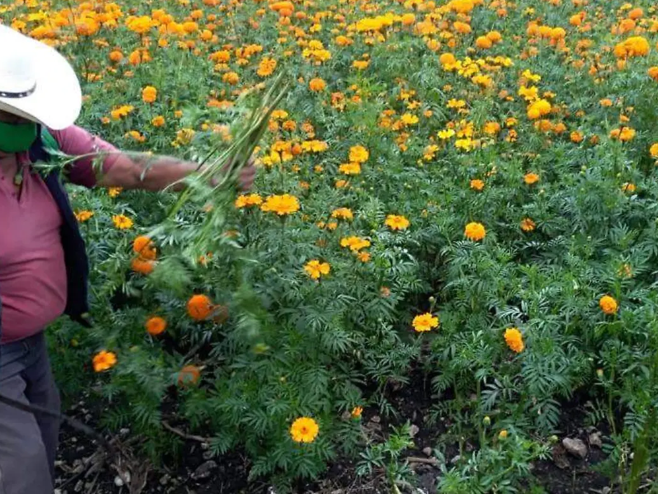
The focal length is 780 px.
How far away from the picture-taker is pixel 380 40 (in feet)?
18.3

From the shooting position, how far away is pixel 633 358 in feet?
9.58

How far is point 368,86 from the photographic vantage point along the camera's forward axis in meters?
4.82

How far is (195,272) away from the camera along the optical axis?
269 cm

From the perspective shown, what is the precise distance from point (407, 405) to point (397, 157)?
1.33 m

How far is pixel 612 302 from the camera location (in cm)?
289

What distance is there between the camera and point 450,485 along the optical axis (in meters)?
2.57

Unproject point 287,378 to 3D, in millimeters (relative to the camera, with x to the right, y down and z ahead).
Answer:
(-147, 475, 2874)

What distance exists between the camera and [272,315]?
2840mm

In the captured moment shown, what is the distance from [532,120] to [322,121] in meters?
1.29

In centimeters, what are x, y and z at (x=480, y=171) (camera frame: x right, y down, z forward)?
(79, -39, 401)

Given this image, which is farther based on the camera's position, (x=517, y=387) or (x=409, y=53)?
(x=409, y=53)

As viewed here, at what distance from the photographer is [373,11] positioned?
5.82 meters

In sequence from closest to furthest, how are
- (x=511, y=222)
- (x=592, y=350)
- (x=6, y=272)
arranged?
(x=6, y=272) → (x=592, y=350) → (x=511, y=222)

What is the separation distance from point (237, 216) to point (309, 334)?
502 mm

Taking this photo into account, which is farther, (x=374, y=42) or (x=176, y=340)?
(x=374, y=42)

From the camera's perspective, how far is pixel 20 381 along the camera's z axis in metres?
2.82

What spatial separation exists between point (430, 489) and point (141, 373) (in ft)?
3.93

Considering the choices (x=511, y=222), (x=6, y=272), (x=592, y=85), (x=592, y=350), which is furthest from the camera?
(x=592, y=85)

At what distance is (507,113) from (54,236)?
3080mm

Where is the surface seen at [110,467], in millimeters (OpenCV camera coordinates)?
(-906, 925, 3412)

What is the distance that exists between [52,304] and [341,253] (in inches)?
42.2

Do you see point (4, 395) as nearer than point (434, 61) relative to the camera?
Yes
